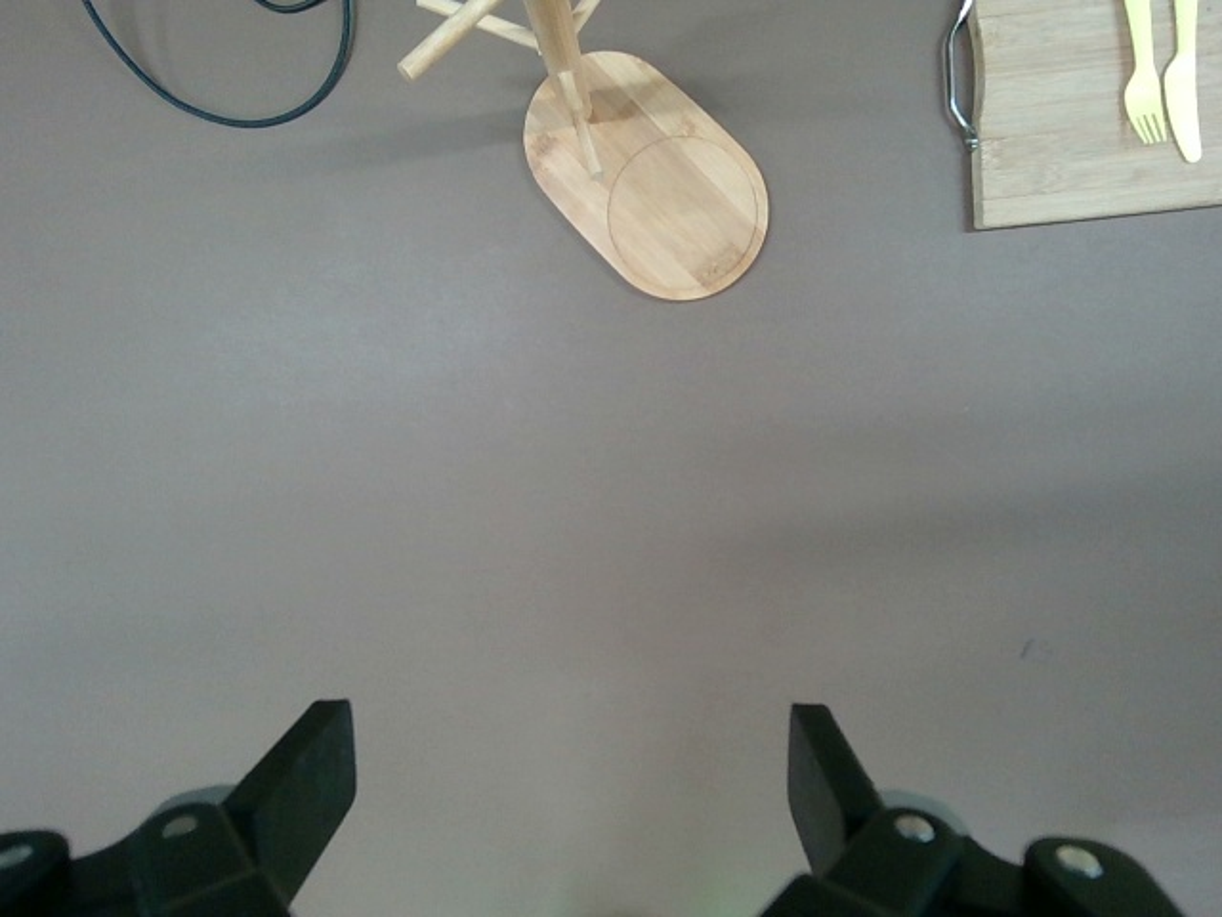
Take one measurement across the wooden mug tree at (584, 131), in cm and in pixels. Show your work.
Physical span ≈ 12.6 cm
Opposite edges: (538, 183), (648, 63)
Span in the image = √((648 − 538)² + (183 − 63)²) = 163 px
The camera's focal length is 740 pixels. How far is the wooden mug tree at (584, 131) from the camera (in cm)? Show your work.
Distance = focal length × physical span ÷ span in the image = 740 × 12.6 ÷ 163 = 57.2 cm
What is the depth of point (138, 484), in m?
0.647
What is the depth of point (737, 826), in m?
0.675
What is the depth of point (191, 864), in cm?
9.7
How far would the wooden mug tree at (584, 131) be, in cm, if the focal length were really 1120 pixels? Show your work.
Distance = focal length × physical span ÷ span in the image = 1120 × 12.6 ÷ 163 = 86.6 cm
